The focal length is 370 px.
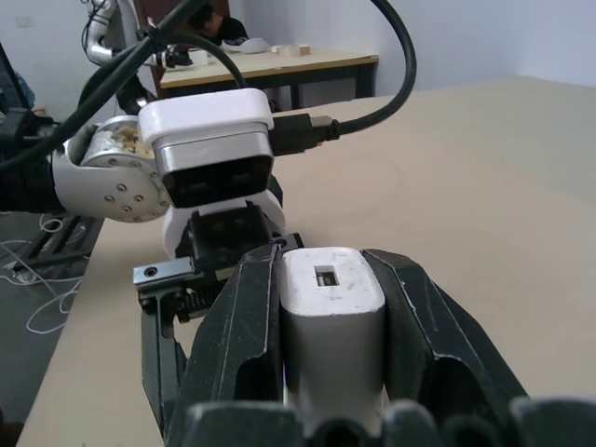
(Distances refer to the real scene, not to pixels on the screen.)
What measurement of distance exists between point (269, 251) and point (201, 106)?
0.072 m

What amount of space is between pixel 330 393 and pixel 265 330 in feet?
0.092

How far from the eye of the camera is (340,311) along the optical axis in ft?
0.235

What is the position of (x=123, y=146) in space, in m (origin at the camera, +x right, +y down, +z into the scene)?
(-0.103, -0.046, 0.223)

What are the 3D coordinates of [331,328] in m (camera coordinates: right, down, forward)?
(0.008, 0.021, 0.072)

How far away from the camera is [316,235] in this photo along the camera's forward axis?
0.303 metres

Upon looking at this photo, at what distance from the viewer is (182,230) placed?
18.9cm

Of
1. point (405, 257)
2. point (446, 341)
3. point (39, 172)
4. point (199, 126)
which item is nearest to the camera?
point (446, 341)

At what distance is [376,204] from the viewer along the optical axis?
345mm

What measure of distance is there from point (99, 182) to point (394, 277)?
0.205 metres

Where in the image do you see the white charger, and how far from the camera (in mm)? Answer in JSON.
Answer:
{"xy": [333, 312], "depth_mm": 72}

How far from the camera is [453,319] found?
0.064 meters

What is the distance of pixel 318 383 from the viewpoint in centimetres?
7.7

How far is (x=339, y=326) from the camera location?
72 mm

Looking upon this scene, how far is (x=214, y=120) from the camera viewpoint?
12.9cm

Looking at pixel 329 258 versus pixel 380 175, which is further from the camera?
pixel 380 175

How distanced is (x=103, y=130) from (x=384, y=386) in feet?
0.756

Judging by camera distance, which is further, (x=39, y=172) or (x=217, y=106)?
(x=39, y=172)
